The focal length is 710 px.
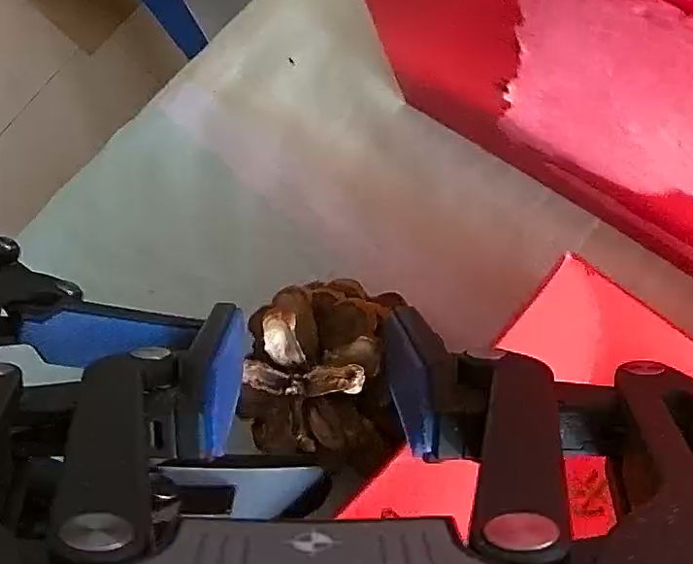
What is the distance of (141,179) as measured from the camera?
0.253 metres

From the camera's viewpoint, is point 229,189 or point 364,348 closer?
point 364,348

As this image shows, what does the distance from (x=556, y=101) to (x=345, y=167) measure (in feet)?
0.294

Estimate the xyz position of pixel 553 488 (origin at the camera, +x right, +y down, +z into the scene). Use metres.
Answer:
(0.020, 0.021, 0.068)

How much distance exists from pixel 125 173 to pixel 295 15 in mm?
86

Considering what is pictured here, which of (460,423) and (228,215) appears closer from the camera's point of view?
(460,423)

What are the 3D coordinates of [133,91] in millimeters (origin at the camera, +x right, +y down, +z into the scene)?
(-393, -342, 1258)

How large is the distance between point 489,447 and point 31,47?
1.573 m

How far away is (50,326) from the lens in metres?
0.175

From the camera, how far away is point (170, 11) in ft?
3.104

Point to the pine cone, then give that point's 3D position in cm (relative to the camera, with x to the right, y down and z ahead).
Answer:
(321, 378), at (-0.5, 2.1, 15.6)

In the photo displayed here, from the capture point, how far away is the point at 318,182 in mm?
232

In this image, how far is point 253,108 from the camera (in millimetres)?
247

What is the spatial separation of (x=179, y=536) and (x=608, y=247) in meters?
0.169

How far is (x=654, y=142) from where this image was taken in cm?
13.9

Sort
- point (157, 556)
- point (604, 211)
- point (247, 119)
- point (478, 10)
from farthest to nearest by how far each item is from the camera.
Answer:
point (247, 119) > point (604, 211) > point (478, 10) > point (157, 556)

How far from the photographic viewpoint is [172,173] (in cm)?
24.9

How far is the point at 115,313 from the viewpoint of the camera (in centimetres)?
18.4
